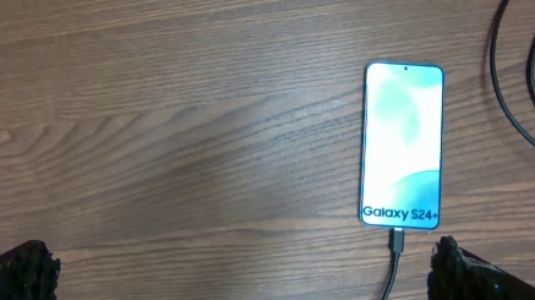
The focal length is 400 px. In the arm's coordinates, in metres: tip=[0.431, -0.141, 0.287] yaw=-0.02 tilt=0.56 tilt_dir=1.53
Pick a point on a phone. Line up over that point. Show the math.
Phone: at (405, 85)
Where the gripper would land: (241, 190)
Gap right in the image ≈ 0.159 m
Gap up in the image ≈ 0.104 m
Image right, in the arm's axes = (cos(yaw), sin(yaw)) = (cos(-0.02), sin(-0.02)) = (1.000, -0.020)
Image up, in the arm's axes = (-sin(yaw), cos(yaw)) = (0.020, 1.000)
Move = gap right * image right + gap up * image up = 0.159 * (1.000, -0.020) + 0.104 * (0.020, 1.000) = (0.161, 0.101) m
Goal = tip + move = (0.431, -0.141) + (0.161, 0.101) = (0.592, -0.040) m
Length of the move = sqrt(0.161^2 + 0.101^2) = 0.190 m
Lined up before the move (within 0.02 m)? 0.190 >= 0.02, so no
